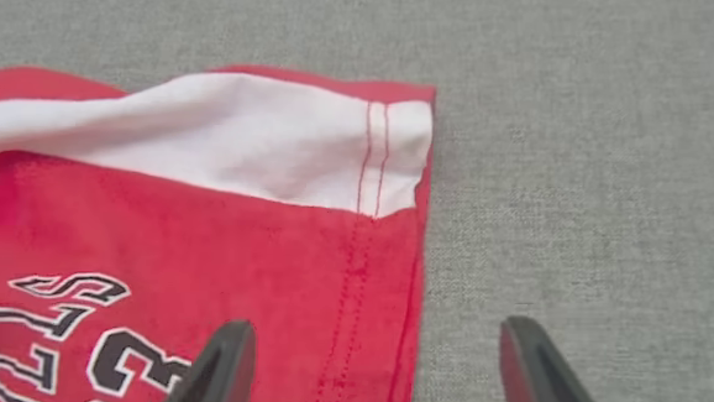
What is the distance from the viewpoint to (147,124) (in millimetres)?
176

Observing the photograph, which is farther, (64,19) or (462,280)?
(64,19)

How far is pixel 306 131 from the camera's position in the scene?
0.171 meters

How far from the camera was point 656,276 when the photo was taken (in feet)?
0.522

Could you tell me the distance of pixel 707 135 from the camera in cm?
17.7

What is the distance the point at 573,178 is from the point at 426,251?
4.8 centimetres

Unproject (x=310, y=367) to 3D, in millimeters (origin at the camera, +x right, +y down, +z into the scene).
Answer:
(-11, 42, 152)

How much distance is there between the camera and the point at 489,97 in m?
0.194

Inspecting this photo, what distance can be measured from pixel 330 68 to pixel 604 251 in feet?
0.347

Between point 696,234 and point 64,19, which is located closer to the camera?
point 696,234

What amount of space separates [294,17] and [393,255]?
0.343 ft

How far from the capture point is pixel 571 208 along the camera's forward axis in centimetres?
17.2

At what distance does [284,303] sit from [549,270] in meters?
0.071

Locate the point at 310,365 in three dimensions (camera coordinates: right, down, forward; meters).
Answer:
(-0.011, 0.041, 0.152)

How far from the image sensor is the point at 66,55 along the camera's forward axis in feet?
0.763

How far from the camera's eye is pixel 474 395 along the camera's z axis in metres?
0.150

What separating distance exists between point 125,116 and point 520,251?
0.116 meters

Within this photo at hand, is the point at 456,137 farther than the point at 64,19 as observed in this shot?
No

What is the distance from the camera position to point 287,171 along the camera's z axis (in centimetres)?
17.4

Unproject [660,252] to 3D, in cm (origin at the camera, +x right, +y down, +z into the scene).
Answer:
(8.1, 1.4, 16.2)

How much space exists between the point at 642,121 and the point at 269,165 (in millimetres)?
111
